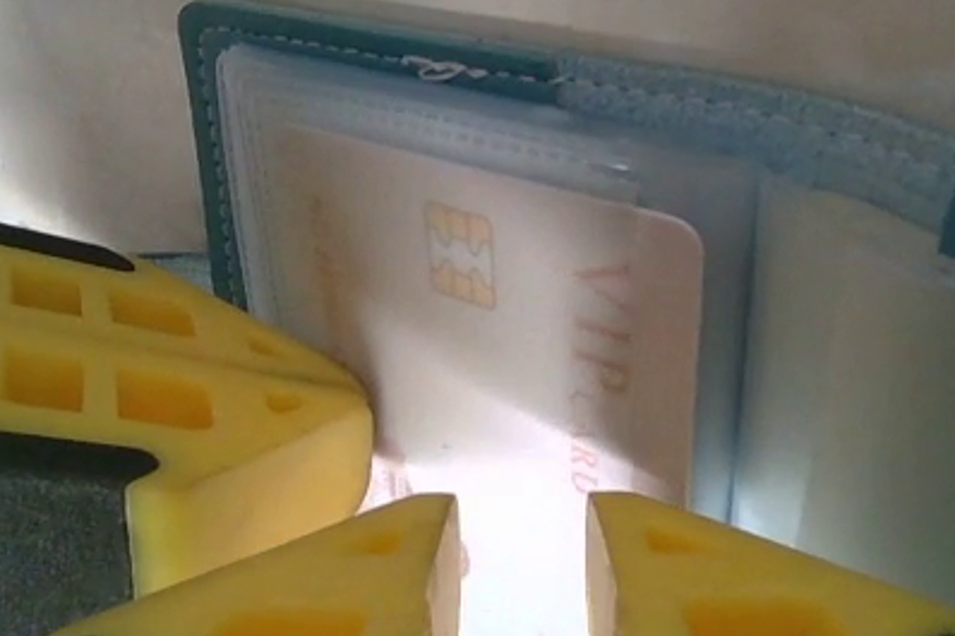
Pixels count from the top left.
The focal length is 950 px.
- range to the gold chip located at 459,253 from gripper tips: 3.1 centimeters
